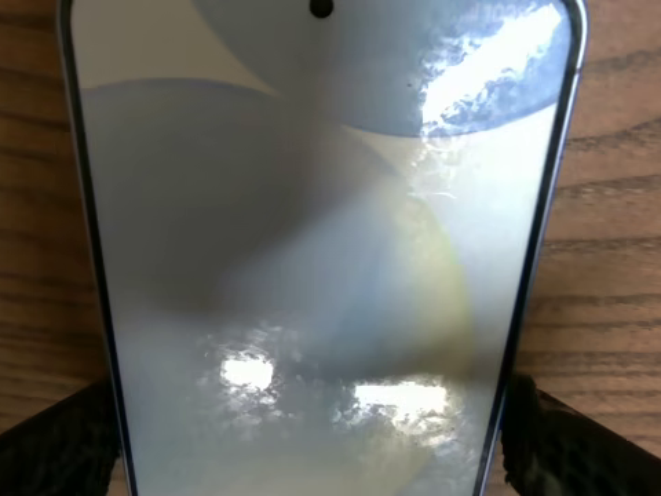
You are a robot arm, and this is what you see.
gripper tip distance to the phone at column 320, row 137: 5.8 centimetres
